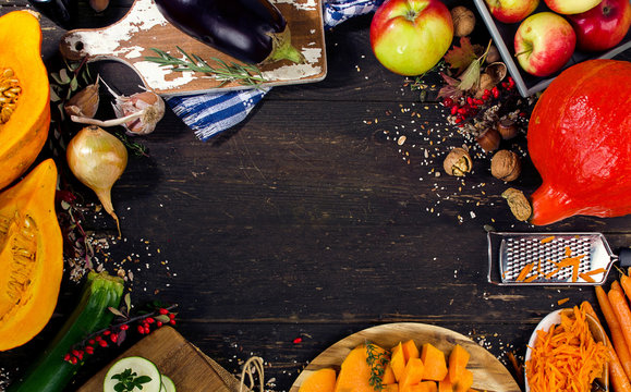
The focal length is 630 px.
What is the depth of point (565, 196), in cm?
66.2
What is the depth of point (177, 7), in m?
0.62
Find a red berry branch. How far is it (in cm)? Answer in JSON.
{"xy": [121, 330], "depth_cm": 68.8}
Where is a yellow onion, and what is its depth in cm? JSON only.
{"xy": [98, 162], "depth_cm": 67.2}
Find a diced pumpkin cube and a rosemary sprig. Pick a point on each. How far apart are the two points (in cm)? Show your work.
Diced pumpkin cube: at (458, 363), depth ≈ 70.4 cm
Rosemary sprig: at (205, 68), depth ≈ 68.2 cm
Difference in the image plane ≈ 42.5 cm
Depth difference = 70.4 − 68.2 = 2.2 cm
Distance = √(difference in the image plane² + depth difference²) = √(42.5² + 2.2²) = 42.6 cm
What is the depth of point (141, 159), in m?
0.72
